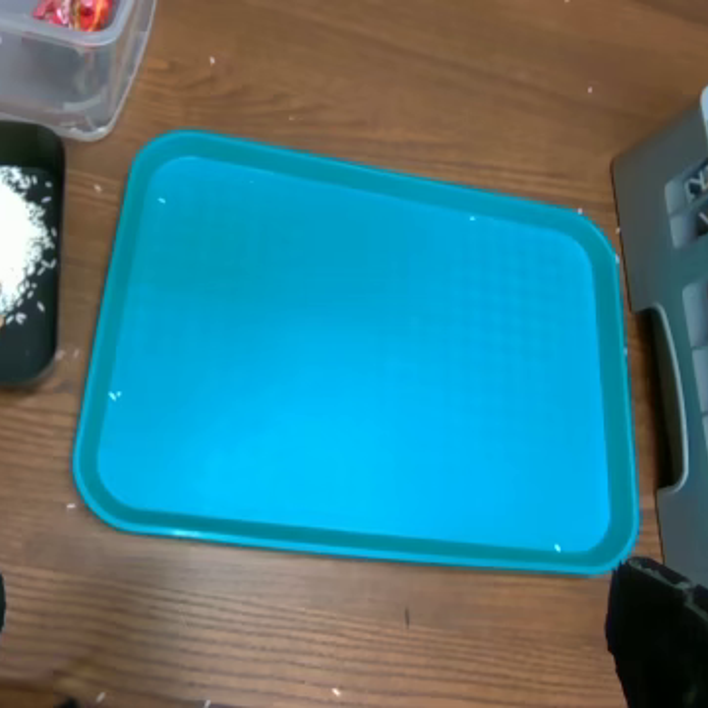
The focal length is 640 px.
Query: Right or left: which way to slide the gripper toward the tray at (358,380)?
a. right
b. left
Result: a. right
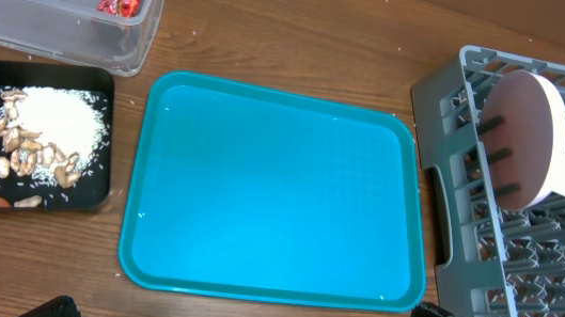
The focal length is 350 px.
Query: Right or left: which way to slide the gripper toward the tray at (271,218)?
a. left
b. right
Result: b. right
